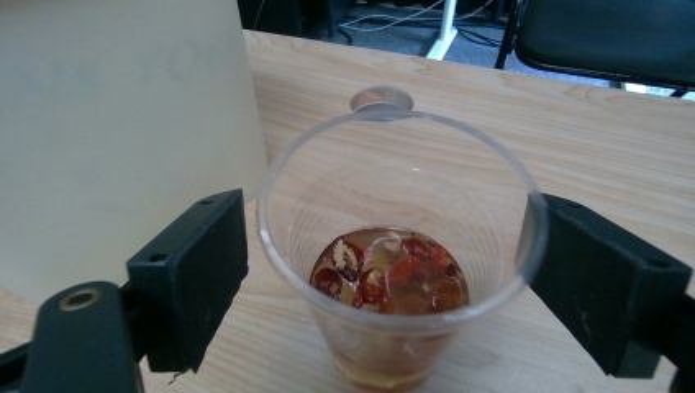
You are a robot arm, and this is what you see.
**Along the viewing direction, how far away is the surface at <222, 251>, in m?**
0.083 m

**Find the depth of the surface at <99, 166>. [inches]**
5.6 in

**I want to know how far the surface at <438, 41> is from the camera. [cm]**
159.4 cm

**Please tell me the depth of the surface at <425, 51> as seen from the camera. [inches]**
63.1 in

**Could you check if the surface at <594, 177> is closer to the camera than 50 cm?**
yes

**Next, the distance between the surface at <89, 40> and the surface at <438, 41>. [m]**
1.685 m

